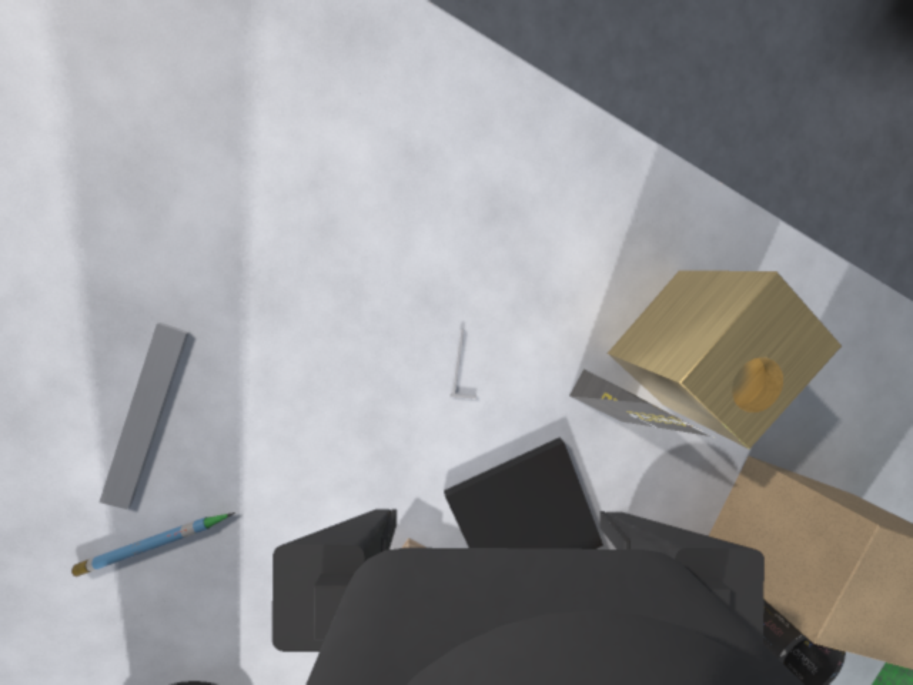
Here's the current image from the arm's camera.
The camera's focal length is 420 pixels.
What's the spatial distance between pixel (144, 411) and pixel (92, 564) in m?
0.105

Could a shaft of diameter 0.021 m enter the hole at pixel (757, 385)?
Yep

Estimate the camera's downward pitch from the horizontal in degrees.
77

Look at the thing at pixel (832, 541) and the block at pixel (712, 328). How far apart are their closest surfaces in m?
0.086

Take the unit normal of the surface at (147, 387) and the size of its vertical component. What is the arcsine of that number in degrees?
90

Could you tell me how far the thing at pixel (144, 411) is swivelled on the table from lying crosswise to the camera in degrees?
68

